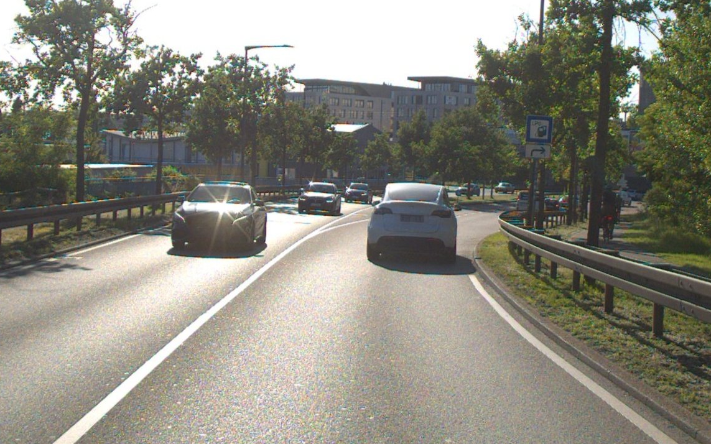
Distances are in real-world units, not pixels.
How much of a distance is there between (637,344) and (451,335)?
1966mm

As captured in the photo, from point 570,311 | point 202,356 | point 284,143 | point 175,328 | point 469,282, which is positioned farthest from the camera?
point 284,143

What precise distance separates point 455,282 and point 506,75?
10967 millimetres

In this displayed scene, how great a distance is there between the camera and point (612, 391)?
25.9ft

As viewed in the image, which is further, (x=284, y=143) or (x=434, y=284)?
(x=284, y=143)

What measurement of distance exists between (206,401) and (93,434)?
45.6 inches

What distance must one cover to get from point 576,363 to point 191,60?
32.7m

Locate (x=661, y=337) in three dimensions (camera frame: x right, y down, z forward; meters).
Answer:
(3.05, 1.10, 10.00)

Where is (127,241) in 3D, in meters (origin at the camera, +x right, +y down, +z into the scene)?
(-5.37, 0.44, 23.86)

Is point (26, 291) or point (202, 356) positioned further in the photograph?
point (26, 291)

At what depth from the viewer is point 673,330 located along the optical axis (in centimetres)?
1080

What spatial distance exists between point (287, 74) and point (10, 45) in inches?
1508

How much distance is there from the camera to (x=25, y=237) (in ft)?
73.0

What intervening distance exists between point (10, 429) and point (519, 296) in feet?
28.8

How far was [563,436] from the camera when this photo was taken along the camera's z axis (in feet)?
21.1

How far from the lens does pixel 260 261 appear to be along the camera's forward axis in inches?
776

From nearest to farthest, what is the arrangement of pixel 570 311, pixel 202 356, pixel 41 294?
1. pixel 202 356
2. pixel 570 311
3. pixel 41 294

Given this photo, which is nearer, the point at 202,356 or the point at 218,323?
the point at 202,356

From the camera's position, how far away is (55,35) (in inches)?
991

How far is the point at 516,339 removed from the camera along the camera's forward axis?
34.5 feet

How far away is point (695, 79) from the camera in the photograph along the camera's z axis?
25.6 m

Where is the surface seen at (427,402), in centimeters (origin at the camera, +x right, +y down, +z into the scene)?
(52, 124, 726)

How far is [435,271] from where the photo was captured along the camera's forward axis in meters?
19.1
